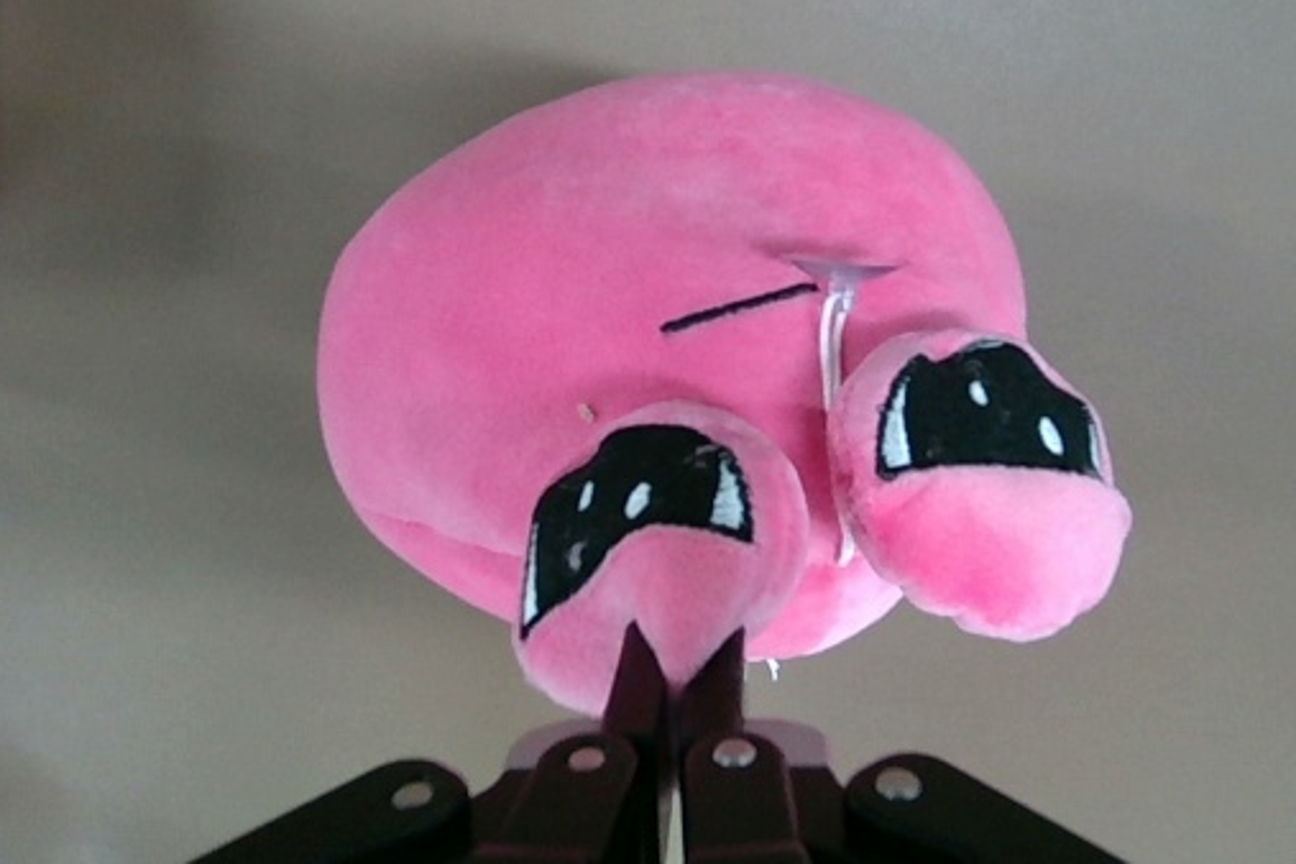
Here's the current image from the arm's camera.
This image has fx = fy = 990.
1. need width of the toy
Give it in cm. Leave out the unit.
15.3
